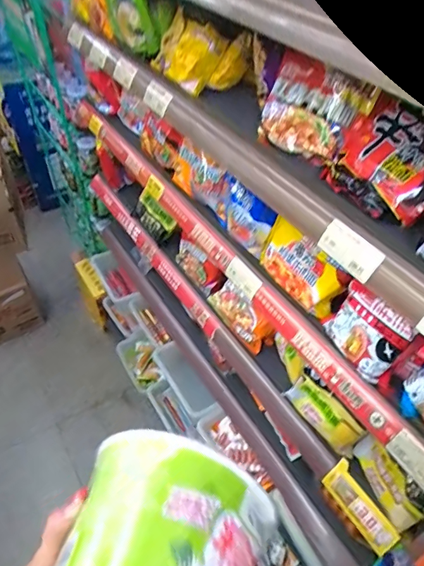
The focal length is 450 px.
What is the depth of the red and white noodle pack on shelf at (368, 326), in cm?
56.8
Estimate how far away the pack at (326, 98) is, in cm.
59.2
